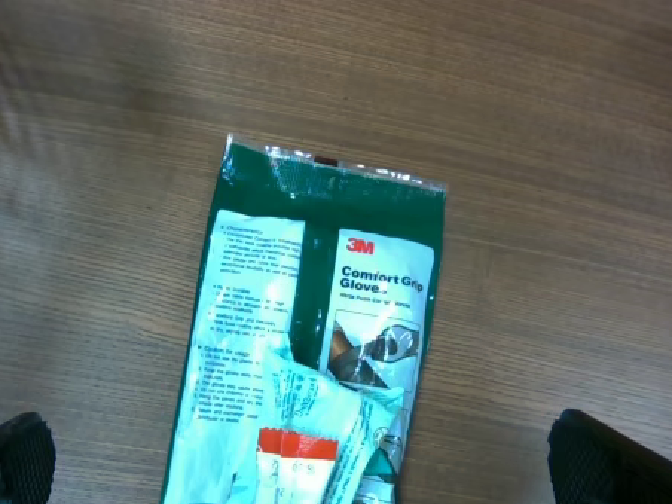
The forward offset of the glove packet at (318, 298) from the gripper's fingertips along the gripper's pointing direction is 16 cm.
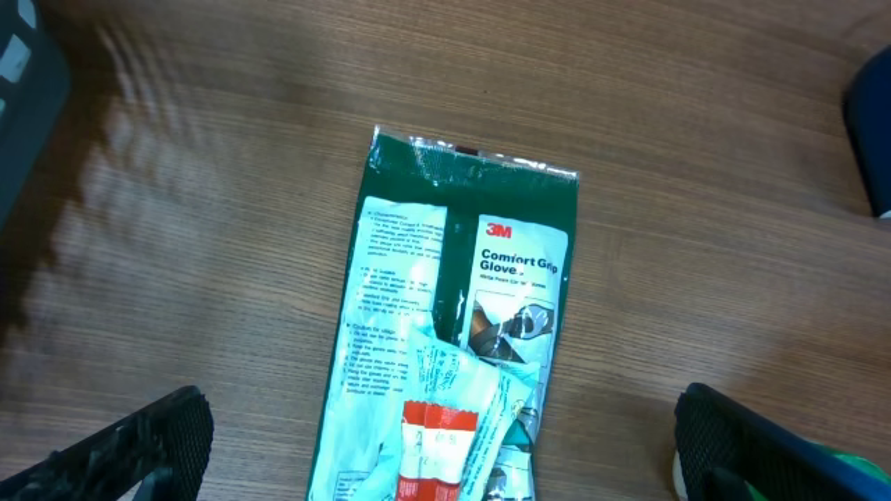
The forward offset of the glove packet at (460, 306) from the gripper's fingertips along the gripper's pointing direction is 15 cm.
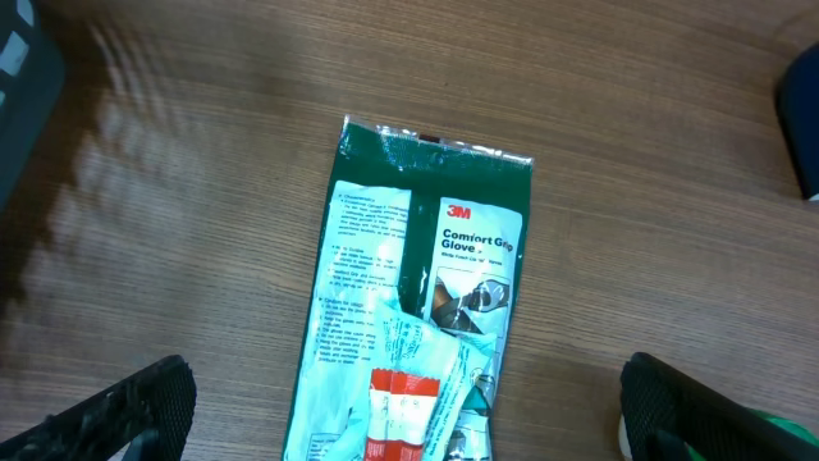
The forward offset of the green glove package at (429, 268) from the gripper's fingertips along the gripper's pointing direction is 16 cm.
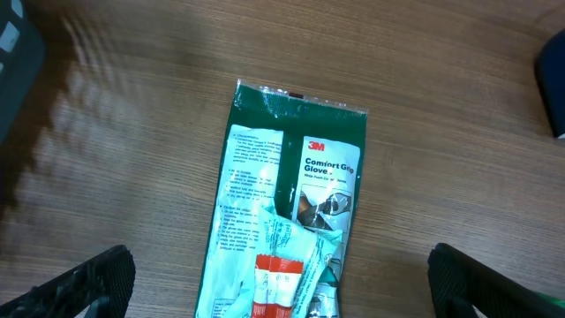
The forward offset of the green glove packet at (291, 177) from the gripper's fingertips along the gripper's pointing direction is 16 cm.
